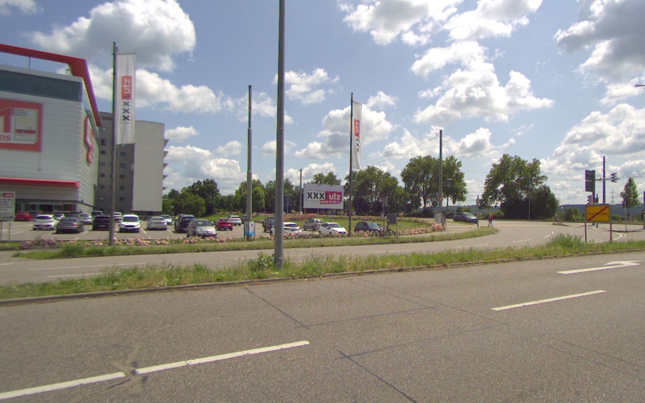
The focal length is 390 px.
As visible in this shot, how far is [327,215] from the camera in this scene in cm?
7579

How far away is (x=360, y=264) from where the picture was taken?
897cm

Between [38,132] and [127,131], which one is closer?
[127,131]

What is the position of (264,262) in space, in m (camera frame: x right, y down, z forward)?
(-1.26, 1.28, 8.73)

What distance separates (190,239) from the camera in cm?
2499

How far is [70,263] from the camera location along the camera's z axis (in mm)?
12920

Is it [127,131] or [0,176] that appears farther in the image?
[0,176]

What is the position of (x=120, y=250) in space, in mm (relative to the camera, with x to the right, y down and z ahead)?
(-9145, 2150, 18644)

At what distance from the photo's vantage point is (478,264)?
9.49 meters

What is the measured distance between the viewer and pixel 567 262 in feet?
33.2

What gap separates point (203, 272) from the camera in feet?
25.1

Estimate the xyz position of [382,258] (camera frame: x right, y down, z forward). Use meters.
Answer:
(1.48, 1.35, 9.62)

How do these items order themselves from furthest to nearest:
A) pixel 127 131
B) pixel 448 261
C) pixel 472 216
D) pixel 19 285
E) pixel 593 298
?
pixel 472 216
pixel 127 131
pixel 448 261
pixel 19 285
pixel 593 298

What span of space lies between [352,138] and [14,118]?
67.1 meters

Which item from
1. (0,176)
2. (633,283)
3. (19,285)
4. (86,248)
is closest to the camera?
(19,285)

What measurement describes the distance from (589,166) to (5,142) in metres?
87.6

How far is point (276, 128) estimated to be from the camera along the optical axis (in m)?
8.99

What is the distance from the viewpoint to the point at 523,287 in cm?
701

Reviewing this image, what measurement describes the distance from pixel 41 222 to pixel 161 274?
1621 inches

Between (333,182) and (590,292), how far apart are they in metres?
66.9

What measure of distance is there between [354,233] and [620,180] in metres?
69.7

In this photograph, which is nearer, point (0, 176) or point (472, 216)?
point (472, 216)

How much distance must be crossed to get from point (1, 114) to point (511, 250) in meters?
83.6
